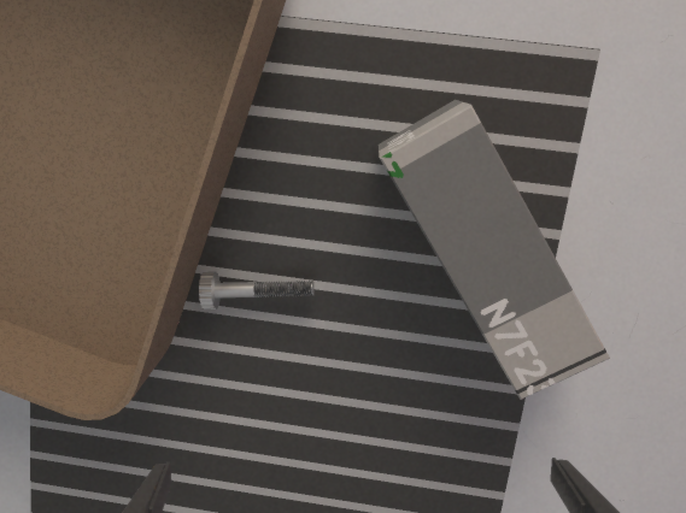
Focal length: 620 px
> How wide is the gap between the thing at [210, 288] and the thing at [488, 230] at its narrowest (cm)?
6
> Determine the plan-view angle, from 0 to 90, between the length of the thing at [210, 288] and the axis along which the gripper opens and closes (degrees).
2
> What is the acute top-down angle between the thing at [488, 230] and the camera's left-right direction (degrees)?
60
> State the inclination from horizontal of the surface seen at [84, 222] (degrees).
0
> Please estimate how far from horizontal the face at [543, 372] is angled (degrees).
0
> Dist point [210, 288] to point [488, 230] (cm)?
14
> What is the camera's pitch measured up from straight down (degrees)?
17
